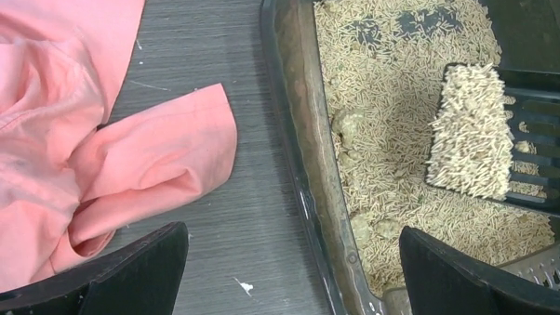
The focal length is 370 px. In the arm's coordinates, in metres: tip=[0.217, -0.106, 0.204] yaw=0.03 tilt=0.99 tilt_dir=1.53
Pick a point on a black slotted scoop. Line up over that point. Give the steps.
Black slotted scoop: pixel (551, 105)
Going straight down, the gripper lands at: (271, 228)
Gap right in the image ≈ 0.191 m
Gap up in the image ≈ 0.090 m
Image right, in the arm's axes = (cos(yaw), sin(yaw)) = (cos(0.03), sin(0.03)) = (1.000, 0.030)
Image up, in the arm's axes = (-sin(yaw), cos(yaw)) = (-0.030, 1.000)
Move = gap right × image right + gap up × image up = 0.191 × (1.000, 0.030) + 0.090 × (-0.030, 1.000) = (0.188, 0.096) m
Goal = tip + move = (0.217, -0.106) + (0.188, 0.096) = (0.405, -0.010) m
Length of the move = √(0.188² + 0.096²) = 0.211 m
Lined up before the move (within 0.02 m)? 0.211 ≥ 0.02, so no
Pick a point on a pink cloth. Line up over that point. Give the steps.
Pink cloth: pixel (110, 170)
Going straight down, the gripper lands at: (271, 228)
Gap right in the image ≈ -0.134 m
Gap up in the image ≈ 0.046 m
Image right, in the arm's axes = (cos(yaw), sin(yaw)) = (cos(0.03), sin(0.03)) = (1.000, 0.030)
Image up, in the arm's axes = (-sin(yaw), cos(yaw)) = (-0.030, 1.000)
Move = gap right × image right + gap up × image up = -0.134 × (1.000, 0.030) + 0.046 × (-0.030, 1.000) = (-0.135, 0.042) m
Goal = tip + move = (0.217, -0.106) + (-0.135, 0.042) = (0.082, -0.064) m
Length of the move = √((-0.135)² + 0.042²) = 0.141 m
Lined up before the move (within 0.02 m)? 0.141 ≥ 0.02, so no
